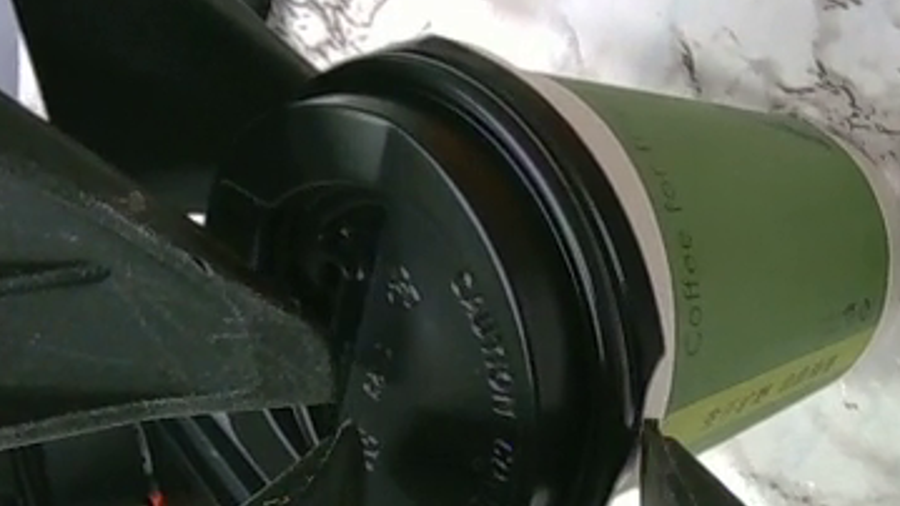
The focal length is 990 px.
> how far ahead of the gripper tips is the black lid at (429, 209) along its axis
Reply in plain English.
Roughly 16 millimetres.
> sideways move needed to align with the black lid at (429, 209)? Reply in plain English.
Around 9 millimetres to the left.
